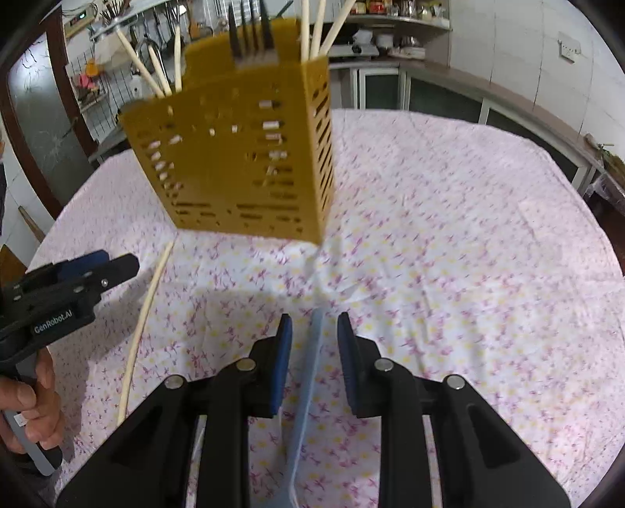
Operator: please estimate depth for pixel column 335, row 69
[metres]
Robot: 0.890 m
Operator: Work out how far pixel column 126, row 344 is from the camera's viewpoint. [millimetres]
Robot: 143 mm
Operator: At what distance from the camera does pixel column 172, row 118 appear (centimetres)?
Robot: 11.9 cm
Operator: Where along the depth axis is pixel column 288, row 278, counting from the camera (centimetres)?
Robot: 17.0 cm
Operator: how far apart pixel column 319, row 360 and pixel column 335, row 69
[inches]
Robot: 48.3 in
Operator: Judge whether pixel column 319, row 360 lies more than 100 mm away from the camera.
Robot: yes
